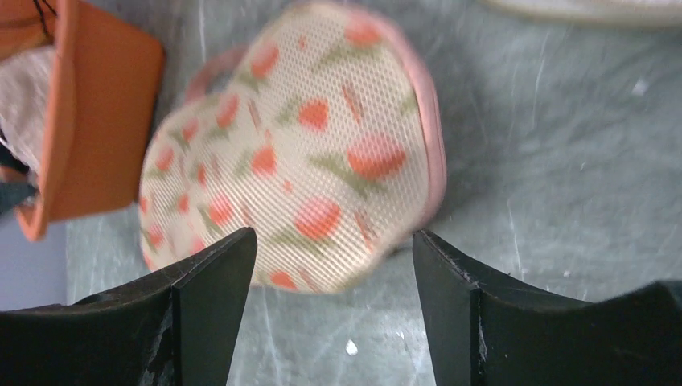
Please check if the fingers are aligned to the bag @ (299, 156) within 10 mm.
=> no
Where does the orange bin @ (107, 67) sit, left or right, with respect to the gripper?
=> left
